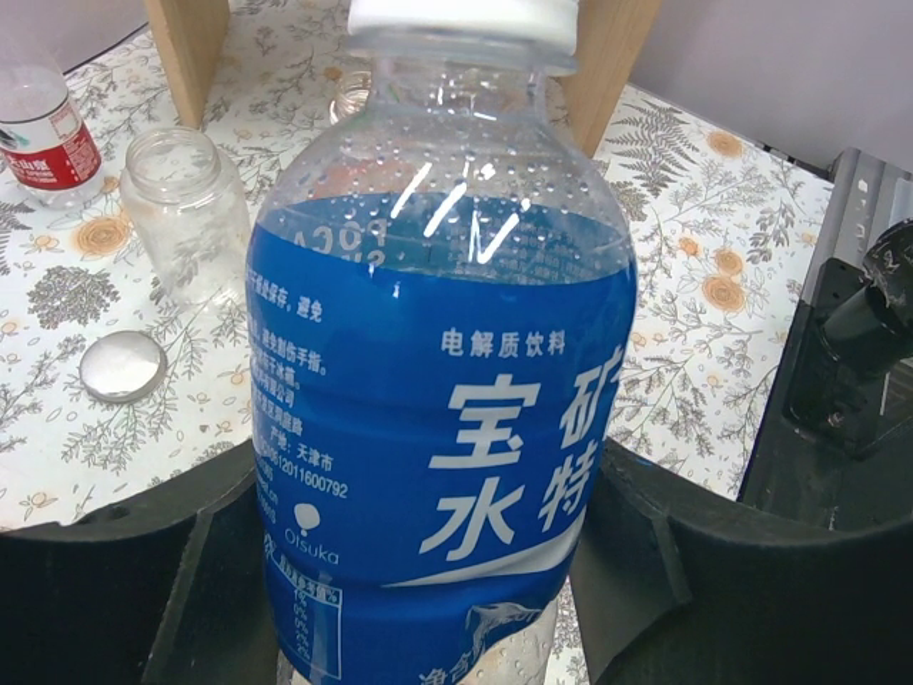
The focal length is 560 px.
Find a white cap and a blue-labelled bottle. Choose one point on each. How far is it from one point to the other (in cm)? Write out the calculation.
White cap: at (547, 22), depth ≈ 7.3 cm
Blue-labelled bottle: at (442, 278), depth ≈ 6.4 cm
Offset in the image plane ≈ 3.7 cm
Depth offset = 7.3 - 6.4 = 0.9 cm
Total distance = √(offset in the image plane² + depth offset²) = √(3.7² + 0.9²) = 3.8 cm
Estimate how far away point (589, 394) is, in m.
0.076
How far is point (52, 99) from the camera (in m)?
0.388
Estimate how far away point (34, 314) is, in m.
0.403
